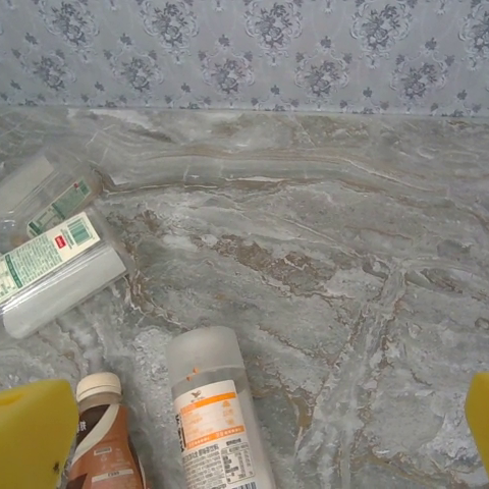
Depth of the bottle at (221,445) from the viewer? I need it in millimeters. Format: JSON
Answer: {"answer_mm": 254}
Compute the x-y correction (end-effector frame, no approach) needed to point the gripper at the bottle at (221,445). I need it in millimeters. Format: JSON Positive means right and down.
Answer: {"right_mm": -30, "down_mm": 153}
